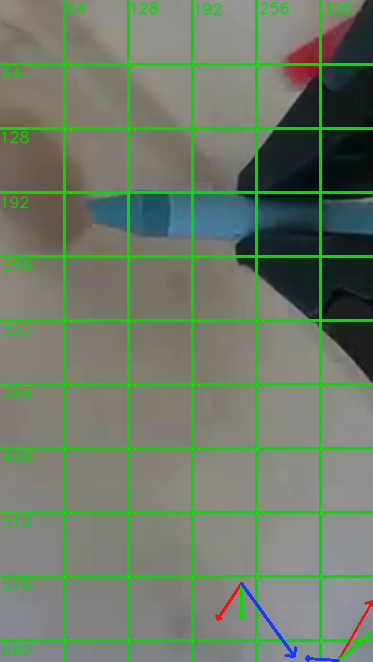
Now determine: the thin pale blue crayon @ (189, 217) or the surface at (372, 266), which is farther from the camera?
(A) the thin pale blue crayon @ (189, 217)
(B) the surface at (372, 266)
(A)
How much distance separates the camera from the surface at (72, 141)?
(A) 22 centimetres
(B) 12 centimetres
(B)
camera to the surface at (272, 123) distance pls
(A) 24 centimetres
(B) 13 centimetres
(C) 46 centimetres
(B)
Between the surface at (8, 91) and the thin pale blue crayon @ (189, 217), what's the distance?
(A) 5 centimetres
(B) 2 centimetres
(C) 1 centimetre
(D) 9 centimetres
(A)
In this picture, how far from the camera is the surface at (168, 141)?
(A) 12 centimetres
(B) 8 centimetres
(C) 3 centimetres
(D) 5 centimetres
(A)
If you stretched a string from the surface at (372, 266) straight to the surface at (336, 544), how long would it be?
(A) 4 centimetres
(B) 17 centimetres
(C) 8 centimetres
(C)
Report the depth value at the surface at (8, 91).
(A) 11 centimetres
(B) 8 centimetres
(A)
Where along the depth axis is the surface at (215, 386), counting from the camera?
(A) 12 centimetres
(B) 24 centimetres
(A)
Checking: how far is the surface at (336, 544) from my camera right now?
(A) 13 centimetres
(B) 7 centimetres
(A)
